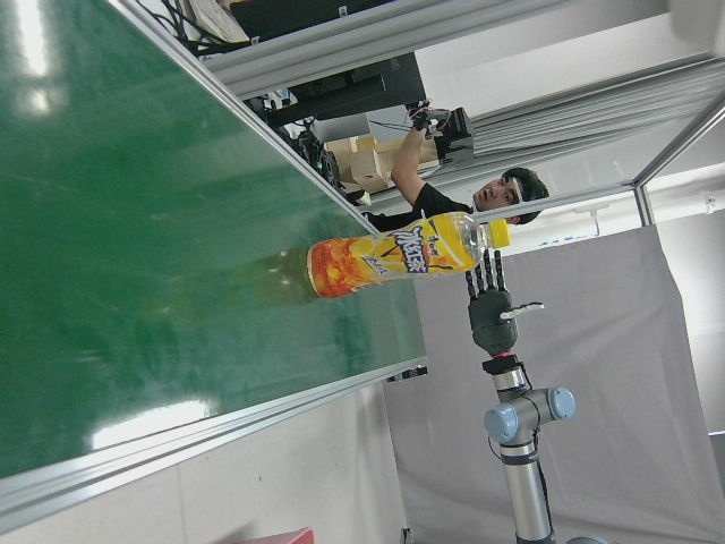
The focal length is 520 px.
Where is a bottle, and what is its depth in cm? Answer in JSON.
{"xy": [446, 243], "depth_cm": 56.4}
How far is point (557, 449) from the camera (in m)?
1.587
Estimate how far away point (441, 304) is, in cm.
171.5
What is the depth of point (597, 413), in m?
1.570
